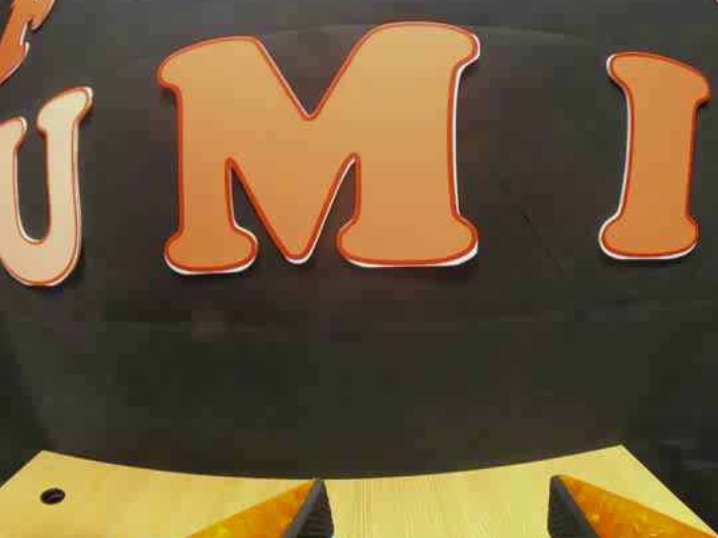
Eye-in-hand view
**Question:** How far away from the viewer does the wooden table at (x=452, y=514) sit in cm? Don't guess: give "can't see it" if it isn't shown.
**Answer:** From where the picture was taken, the wooden table at (x=452, y=514) is about 45.6 cm away.

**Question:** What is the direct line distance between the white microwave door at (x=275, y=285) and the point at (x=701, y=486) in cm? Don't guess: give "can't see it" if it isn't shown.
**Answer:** can't see it

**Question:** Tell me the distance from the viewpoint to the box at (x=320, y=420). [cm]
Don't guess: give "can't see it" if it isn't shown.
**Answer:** can't see it

